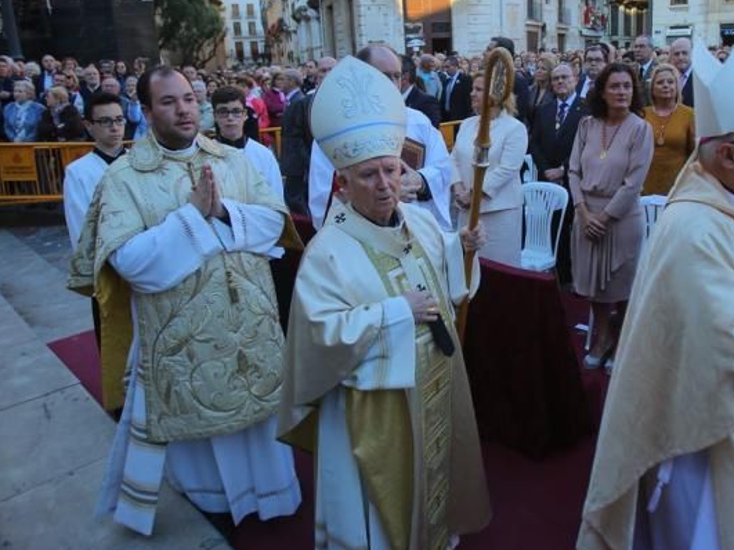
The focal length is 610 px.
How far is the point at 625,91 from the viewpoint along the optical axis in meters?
3.71

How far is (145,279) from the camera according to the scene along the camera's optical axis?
8.90 feet

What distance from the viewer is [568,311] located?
5.10 metres

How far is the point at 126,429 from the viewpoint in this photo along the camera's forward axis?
9.95 ft

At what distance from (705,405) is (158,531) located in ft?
8.28

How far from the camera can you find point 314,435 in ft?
8.08

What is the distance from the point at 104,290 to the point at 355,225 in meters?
1.30

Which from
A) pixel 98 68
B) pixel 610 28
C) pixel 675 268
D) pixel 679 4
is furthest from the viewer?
pixel 610 28

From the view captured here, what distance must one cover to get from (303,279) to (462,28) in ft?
79.2

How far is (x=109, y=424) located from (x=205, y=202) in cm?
196

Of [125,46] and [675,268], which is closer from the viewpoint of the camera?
[675,268]

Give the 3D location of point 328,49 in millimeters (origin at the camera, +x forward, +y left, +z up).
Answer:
(29418, 1712, 10953)

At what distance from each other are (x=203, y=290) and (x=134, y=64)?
13.2m

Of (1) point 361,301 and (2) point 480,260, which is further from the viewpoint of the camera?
(2) point 480,260

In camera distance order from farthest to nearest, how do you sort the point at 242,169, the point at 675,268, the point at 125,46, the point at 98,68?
the point at 125,46 → the point at 98,68 → the point at 242,169 → the point at 675,268

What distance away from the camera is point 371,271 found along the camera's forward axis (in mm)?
2123

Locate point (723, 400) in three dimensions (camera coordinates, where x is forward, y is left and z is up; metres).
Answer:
(1.62, -1.01, -0.36)

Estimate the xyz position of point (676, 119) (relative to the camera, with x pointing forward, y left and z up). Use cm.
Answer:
(426, -237, 119)

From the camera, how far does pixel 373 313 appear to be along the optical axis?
203 cm

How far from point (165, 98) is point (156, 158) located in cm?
26

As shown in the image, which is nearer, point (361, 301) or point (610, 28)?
point (361, 301)

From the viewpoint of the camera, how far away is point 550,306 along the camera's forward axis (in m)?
3.05

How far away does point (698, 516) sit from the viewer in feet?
5.99
